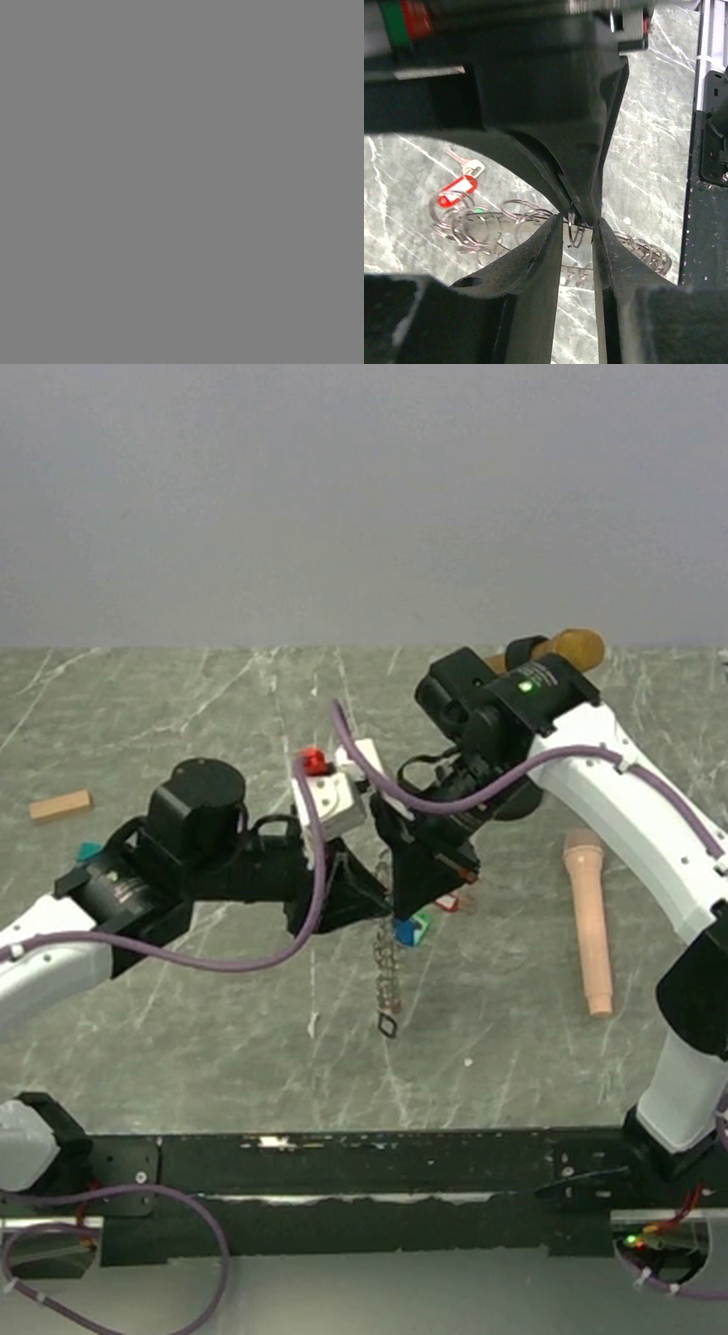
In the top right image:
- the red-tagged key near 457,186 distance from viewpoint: 0.399 meters
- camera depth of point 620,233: 0.390 meters
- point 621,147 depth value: 0.437 meters
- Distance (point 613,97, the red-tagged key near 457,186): 0.296 meters
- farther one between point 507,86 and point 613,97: Point 613,97
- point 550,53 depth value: 0.060 meters
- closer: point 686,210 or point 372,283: Point 372,283
